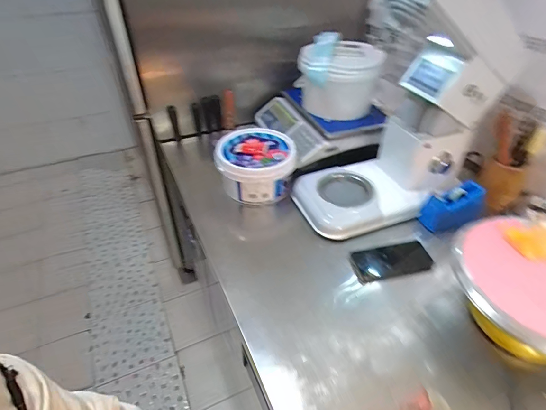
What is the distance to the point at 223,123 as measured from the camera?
1.217m

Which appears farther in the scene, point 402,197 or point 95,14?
point 95,14

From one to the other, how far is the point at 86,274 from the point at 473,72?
170.6 centimetres

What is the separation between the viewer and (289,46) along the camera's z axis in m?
1.342

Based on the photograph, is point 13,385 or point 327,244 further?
point 327,244

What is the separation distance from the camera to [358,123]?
992mm

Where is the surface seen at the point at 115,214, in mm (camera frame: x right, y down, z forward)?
(-875, 54, 1947)

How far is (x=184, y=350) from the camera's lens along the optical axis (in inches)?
55.69

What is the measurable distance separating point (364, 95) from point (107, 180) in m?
1.729

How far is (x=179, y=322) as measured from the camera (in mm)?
1494

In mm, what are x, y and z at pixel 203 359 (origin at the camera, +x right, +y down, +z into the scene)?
(-277, 613, 1388)

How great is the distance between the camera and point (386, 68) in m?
1.148

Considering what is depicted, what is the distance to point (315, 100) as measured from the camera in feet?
3.294

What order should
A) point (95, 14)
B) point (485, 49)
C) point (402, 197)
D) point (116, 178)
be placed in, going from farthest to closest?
point (116, 178) → point (95, 14) → point (402, 197) → point (485, 49)

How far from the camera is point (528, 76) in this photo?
778mm

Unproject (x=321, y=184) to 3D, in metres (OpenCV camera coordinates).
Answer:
(0.127, -0.053, 0.914)

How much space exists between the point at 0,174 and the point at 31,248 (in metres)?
0.646

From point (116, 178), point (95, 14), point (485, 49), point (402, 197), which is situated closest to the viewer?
point (485, 49)

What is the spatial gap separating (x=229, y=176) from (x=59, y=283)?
1273 millimetres

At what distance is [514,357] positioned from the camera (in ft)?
1.989

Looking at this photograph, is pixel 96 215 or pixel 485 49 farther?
pixel 96 215

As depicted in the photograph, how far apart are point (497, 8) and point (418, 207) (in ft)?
1.425

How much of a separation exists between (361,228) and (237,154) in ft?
1.157
